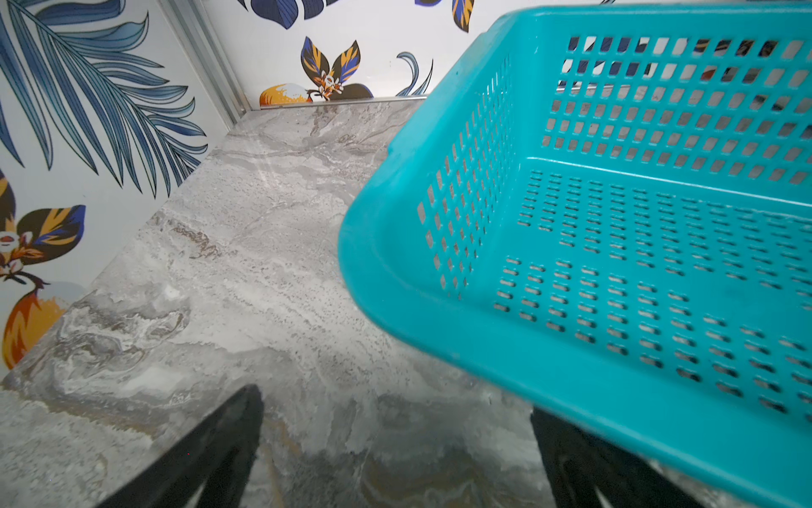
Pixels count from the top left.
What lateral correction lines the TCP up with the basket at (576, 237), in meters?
0.13 m right
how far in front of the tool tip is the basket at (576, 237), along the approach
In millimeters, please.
120 mm
